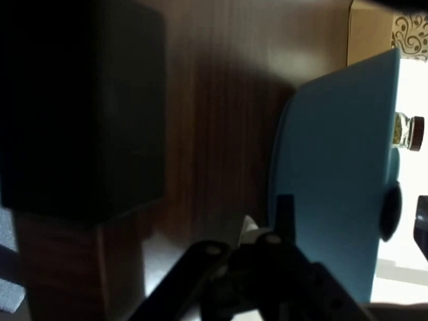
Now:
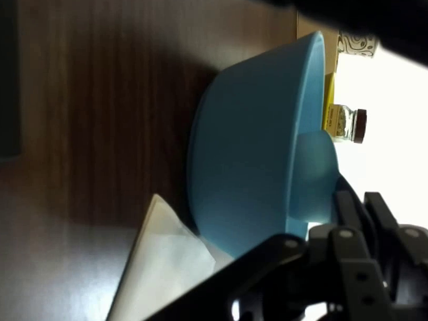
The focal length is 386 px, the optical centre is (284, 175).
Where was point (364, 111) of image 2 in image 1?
[421, 118]
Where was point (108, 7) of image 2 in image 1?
[222, 41]
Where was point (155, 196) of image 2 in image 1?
[246, 217]
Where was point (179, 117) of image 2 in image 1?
[265, 137]
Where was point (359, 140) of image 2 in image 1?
[417, 148]
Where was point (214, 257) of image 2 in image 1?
hidden
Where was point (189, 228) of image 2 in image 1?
hidden
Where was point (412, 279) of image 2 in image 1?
on the gripper
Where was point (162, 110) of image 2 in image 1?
[253, 132]
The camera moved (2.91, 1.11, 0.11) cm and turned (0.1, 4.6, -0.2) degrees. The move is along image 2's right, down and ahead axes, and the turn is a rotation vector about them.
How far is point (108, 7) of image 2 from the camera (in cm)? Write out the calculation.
Match in image 1: (222, 41)
Lens distortion: small
With the camera's turn undone = (222, 41) rotated by (-0.1, -4.6, 0.2) degrees = (190, 39)
Shift in x = 190 − 108 = 82 px
Pixels from centre = 190 − 284 = -94 px
Depth = (focal length × move right − pixels from centre × move ahead) ÷ shift = (386 × 2.91 − (-94) × 0.11) ÷ 82 = (1123.26 − (-10.34)) ÷ 82 = 1133.6 ÷ 82 = 13.8 cm
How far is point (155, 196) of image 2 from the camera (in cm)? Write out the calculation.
Match in image 1: (246, 217)
Lens distortion: small
With the camera's turn undone = (246, 217) rotated by (-0.1, -4.6, 0.2) degrees = (214, 218)
Shift in x = 214 − 155 = 59 px
Pixels from centre = 214 − 284 = -70 px
Depth = (focal length × move right − pixels from centre × move ahead) ÷ shift = (386 × 2.91 − (-70) × 0.11) ÷ 59 = (1123.26 − (-7.7)) ÷ 59 = 1130.96 ÷ 59 = 19.2 cm
